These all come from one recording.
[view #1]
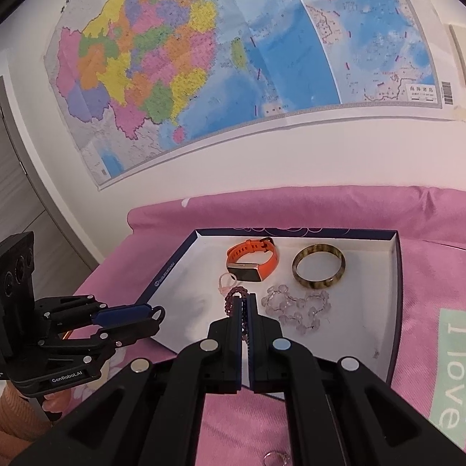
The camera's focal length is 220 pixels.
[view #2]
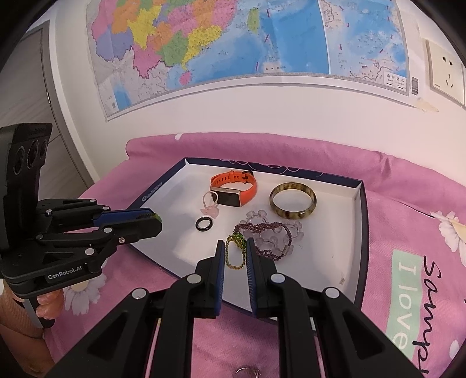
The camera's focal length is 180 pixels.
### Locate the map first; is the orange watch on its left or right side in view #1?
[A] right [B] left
A

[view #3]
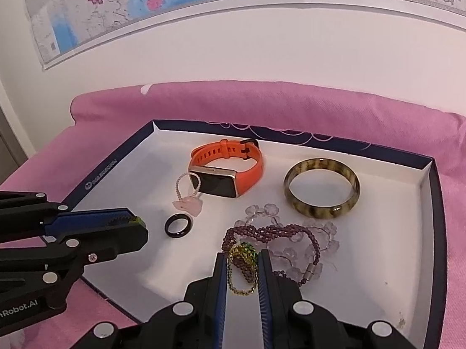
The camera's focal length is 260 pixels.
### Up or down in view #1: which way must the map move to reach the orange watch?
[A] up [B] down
B

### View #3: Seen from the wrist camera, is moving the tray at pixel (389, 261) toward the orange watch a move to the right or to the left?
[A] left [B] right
A

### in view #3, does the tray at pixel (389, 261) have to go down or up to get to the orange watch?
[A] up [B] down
A

